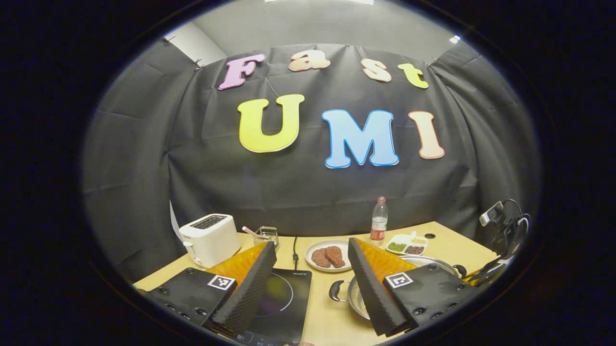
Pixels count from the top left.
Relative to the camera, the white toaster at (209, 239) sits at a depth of thirty-eight centimetres.
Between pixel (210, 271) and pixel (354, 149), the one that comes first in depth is pixel (210, 271).
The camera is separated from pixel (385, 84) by sixty-four centimetres.
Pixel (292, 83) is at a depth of sixty-eight centimetres.
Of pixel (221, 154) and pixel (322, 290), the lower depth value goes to pixel (322, 290).
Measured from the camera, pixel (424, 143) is sixty-one centimetres away.
